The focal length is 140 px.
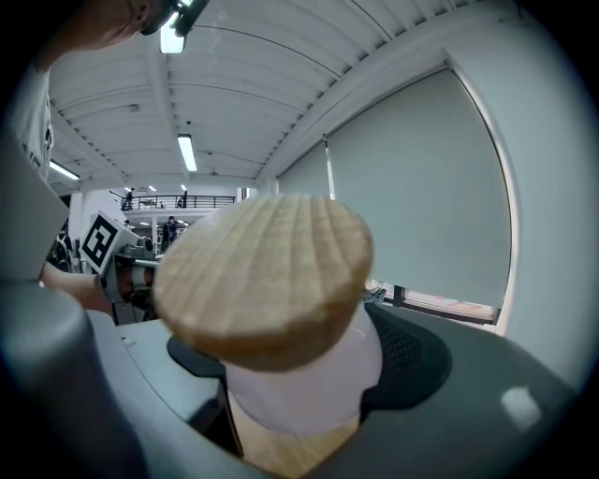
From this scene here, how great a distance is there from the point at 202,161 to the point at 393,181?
3665mm

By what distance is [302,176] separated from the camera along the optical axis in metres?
2.41

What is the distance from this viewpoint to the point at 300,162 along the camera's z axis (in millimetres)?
2438

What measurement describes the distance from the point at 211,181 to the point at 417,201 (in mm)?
4442

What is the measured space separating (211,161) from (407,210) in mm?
3744

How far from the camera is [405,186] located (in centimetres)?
103.0

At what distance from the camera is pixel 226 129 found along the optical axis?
1864 millimetres

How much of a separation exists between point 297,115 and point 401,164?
171.3 cm

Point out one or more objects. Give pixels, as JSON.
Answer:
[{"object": "round wooden lid", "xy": [266, 280]}]

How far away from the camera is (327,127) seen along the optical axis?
1.69m

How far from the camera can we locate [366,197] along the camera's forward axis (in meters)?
1.41

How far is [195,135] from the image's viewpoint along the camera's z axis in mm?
1773

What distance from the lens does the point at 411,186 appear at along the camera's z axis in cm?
98.8

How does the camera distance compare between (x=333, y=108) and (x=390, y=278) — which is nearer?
(x=390, y=278)

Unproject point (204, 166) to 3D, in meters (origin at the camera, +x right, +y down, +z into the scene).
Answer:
(-2.390, -1.725, 2.895)

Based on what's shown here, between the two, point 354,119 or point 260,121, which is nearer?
point 354,119

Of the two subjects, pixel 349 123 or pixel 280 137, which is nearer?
pixel 349 123

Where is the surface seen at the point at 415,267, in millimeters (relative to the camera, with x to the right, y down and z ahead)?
(988, 268, 1000)
